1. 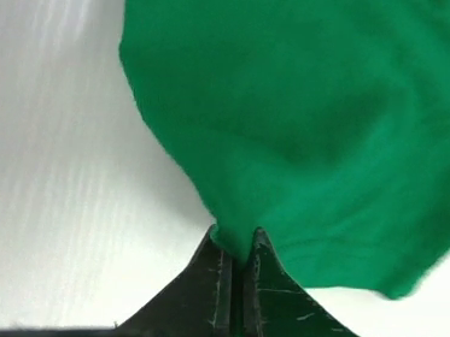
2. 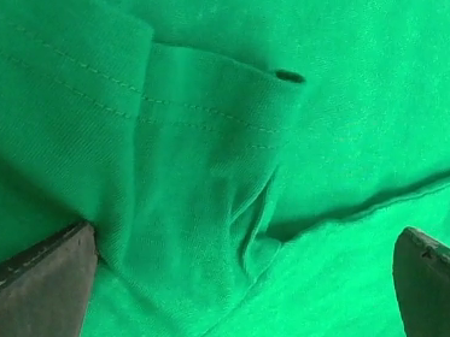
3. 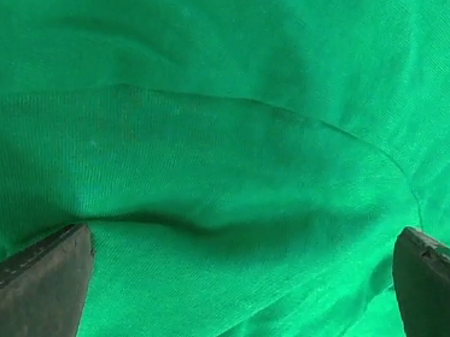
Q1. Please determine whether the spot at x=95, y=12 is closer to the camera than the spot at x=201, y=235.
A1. Yep

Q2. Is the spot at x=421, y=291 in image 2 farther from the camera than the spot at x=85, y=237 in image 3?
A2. Nope

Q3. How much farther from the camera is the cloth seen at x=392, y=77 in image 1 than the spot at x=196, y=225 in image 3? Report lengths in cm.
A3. 2.5

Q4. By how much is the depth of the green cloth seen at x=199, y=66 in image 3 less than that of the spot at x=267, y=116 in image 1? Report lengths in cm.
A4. 4.2

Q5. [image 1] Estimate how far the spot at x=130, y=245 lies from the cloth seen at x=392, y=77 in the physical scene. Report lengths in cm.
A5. 11.1

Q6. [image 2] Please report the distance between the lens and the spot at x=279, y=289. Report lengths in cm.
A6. 21.2

